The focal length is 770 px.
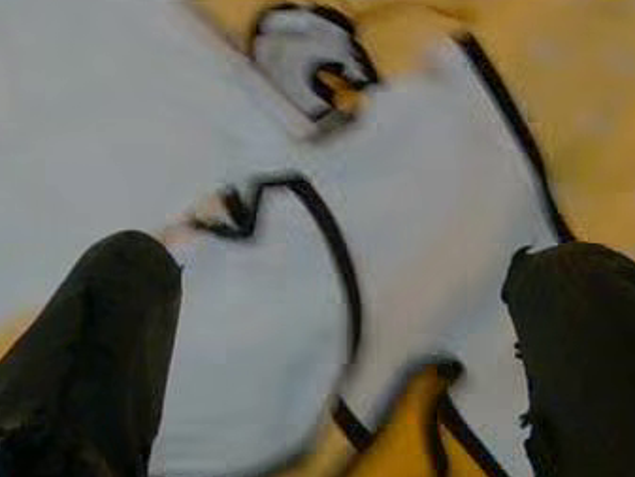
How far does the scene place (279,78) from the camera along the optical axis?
324 millimetres

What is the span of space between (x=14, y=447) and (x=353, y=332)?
0.611ft

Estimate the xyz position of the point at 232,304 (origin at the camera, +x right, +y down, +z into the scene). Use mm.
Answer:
(-28, 21, 248)

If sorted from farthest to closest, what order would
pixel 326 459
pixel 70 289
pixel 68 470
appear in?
pixel 326 459, pixel 70 289, pixel 68 470

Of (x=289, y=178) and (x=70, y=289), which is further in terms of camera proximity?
(x=289, y=178)

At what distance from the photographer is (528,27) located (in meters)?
0.27

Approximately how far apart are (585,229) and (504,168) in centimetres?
3.2

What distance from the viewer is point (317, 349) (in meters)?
0.24

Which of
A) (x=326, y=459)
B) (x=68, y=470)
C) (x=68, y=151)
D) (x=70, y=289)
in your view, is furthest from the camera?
(x=68, y=151)

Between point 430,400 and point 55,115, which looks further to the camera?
point 55,115

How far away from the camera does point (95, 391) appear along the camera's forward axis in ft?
0.23

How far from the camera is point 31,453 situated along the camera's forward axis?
6.2 centimetres

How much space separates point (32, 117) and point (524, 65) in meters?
0.20

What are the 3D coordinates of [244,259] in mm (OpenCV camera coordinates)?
(-25, 7, 254)

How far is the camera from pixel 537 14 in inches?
10.65

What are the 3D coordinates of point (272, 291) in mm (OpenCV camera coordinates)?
(-15, 17, 249)

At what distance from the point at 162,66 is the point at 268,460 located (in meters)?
0.18

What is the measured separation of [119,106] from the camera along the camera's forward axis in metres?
0.32

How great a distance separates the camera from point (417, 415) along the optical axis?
0.23 m

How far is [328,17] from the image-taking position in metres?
0.32

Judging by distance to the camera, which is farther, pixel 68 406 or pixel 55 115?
pixel 55 115

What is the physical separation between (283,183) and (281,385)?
0.07 meters

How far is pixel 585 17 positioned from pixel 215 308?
163 mm
